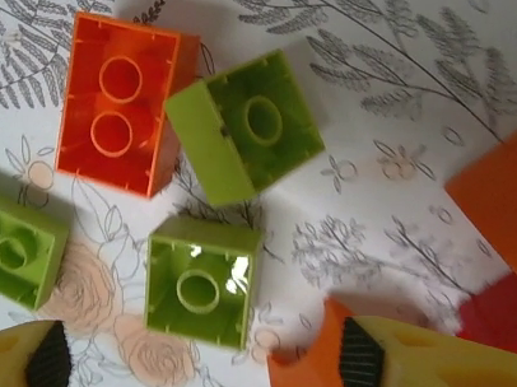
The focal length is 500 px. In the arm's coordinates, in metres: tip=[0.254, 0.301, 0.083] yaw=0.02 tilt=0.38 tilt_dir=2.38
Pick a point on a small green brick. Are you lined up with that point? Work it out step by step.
Small green brick: pixel (199, 281)
Where the gripper would land: (253, 245)
Error right in the image ≈ -0.017 m
Error up in the image ≈ -0.014 m
Image right, in the arm's axes = (cos(yaw), sin(yaw)) = (cos(0.02), sin(0.02)) = (1.000, 0.020)
Image up, in the arm's axes = (-sin(yaw), cos(yaw)) = (-0.020, 1.000)
Move = error right × image right + error up × image up = -0.017 × (1.000, 0.020) + (-0.014) × (-0.020, 1.000) = (-0.017, -0.014) m
Goal = tip + move = (0.254, 0.301) + (-0.017, -0.014) = (0.237, 0.287) m
Distance to move = √((-0.017)² + (-0.014)²) = 0.022 m
Lined up (within 0.02 m)? 0.022 ≥ 0.02, so no
